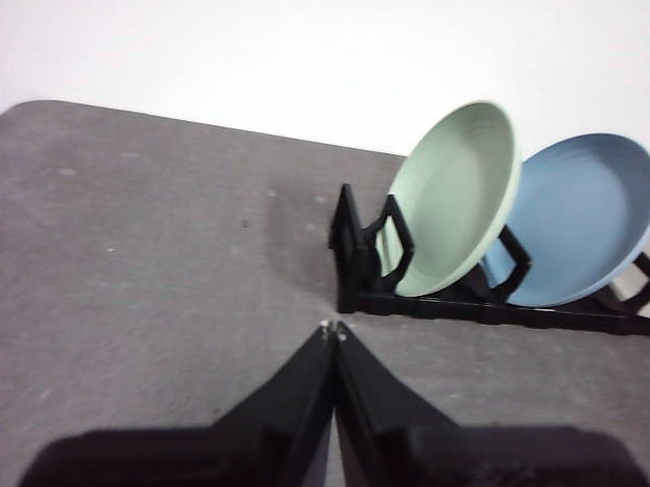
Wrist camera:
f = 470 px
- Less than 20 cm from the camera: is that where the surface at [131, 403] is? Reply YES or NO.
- NO.
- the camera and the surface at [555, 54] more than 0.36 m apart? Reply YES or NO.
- YES.
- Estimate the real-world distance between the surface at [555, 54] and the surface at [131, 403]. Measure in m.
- About 0.76 m.
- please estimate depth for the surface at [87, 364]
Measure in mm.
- About 344 mm.
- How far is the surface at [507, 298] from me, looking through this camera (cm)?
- About 47 cm.
